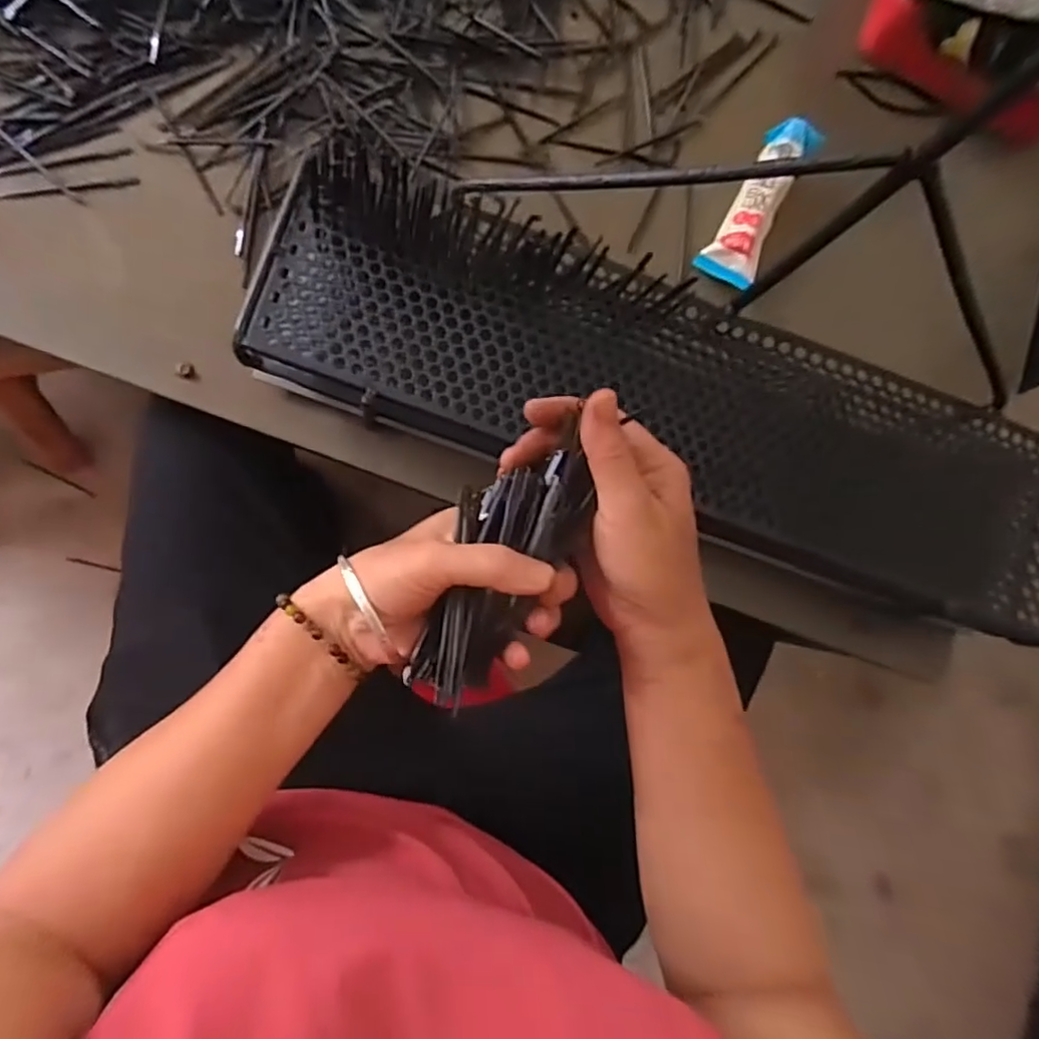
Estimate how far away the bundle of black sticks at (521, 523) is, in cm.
31.4
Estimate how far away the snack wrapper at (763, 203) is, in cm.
51.1
